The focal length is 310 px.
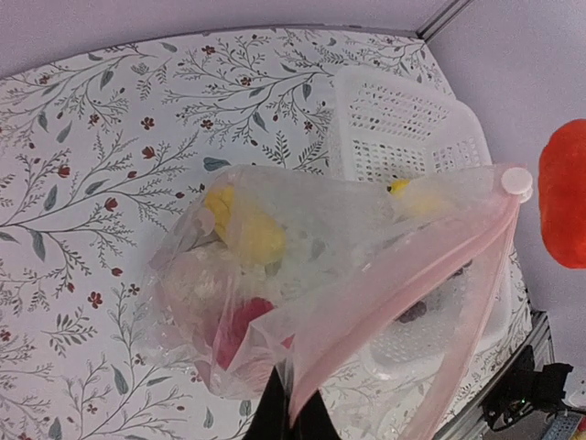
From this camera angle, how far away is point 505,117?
0.536m

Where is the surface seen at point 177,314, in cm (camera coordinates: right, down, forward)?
(-11.5, 10.0, 29.3)

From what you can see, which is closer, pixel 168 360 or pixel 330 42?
pixel 168 360

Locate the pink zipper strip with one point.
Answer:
(412,275)

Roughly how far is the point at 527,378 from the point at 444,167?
436mm

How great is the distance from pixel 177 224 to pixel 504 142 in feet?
2.153

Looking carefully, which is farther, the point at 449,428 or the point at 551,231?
the point at 449,428

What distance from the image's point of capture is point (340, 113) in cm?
31.1

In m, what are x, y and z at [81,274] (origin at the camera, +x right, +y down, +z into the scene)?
(-0.223, 0.062, 0.278)

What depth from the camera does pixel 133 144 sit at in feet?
1.081

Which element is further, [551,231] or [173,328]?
[173,328]

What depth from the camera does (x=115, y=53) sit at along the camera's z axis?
0.344m

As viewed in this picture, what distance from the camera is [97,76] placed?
0.328m

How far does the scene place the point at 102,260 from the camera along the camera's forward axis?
29.0 centimetres

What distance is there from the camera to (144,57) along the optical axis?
0.357 meters

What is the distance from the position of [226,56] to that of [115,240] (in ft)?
0.951

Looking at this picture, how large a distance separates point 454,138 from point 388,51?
230 millimetres

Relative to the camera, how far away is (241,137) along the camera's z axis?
38.0cm
